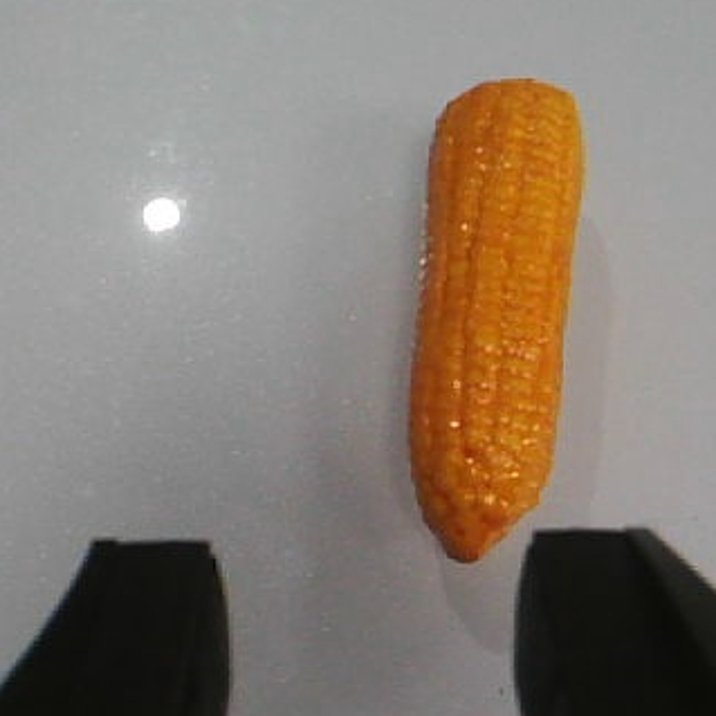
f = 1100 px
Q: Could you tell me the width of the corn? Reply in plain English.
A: Looks like 3.7 centimetres.
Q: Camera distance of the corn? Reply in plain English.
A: 29.7 centimetres, roughly.
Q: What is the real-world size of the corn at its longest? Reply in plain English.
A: Best guess, 13.2 centimetres.
